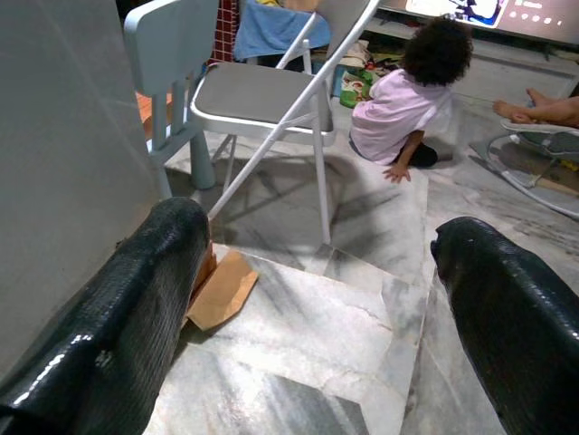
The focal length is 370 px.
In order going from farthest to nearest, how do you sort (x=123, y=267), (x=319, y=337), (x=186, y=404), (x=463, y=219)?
(x=319, y=337)
(x=186, y=404)
(x=463, y=219)
(x=123, y=267)

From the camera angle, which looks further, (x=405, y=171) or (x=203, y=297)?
(x=405, y=171)

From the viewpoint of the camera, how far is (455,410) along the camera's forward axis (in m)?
0.855

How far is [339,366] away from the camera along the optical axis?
888 mm

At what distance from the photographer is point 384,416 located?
823 millimetres

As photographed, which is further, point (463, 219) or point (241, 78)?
point (241, 78)

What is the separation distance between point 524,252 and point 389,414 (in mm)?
892

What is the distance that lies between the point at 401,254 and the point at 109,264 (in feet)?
3.920

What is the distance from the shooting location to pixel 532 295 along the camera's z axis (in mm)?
66

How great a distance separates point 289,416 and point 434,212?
894mm

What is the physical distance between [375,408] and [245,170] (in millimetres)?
648

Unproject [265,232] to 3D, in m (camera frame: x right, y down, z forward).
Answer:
(-0.075, 0.056, 1.175)

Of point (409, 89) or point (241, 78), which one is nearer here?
point (241, 78)

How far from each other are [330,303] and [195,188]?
613mm

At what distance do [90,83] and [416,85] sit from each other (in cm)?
116.8

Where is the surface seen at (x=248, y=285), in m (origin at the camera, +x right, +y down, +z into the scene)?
(-0.110, 0.190, 0.995)

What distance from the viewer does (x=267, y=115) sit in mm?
926

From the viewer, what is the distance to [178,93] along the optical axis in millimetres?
940

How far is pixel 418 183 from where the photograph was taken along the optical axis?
57.60 inches

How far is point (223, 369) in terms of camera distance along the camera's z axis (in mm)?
848

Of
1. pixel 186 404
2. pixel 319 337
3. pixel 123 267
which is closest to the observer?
pixel 123 267

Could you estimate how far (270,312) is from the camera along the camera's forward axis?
0.967 m

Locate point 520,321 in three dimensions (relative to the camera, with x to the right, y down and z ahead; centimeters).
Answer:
(4.4, 2.0, 6.9)
